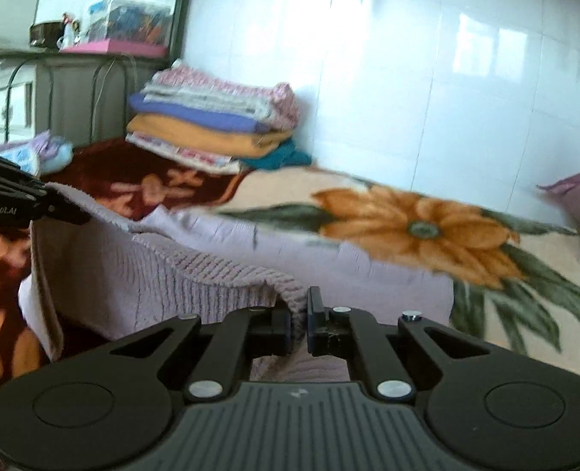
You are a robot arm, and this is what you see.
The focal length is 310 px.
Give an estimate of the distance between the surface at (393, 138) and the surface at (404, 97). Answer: 130 millimeters
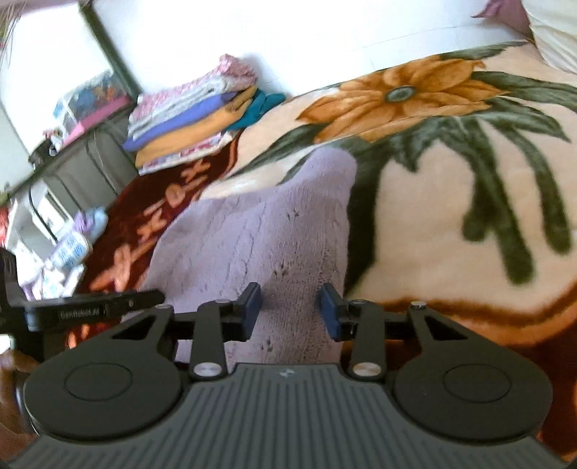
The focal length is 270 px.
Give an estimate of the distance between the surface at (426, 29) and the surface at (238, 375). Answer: 973 millimeters
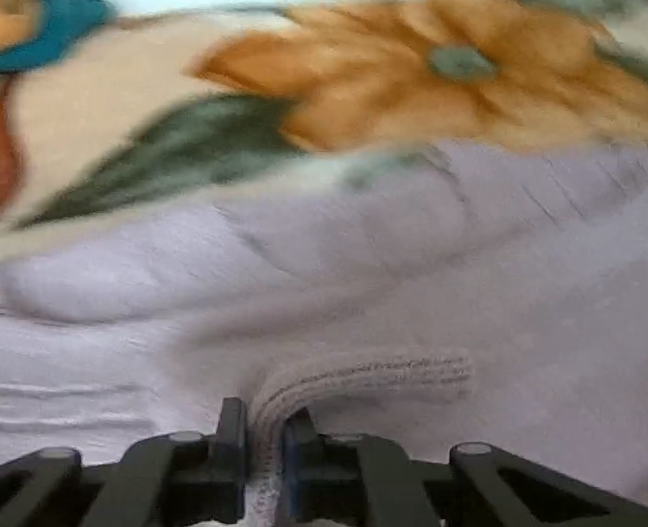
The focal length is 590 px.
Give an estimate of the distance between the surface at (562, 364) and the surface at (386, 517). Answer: 170 millimeters
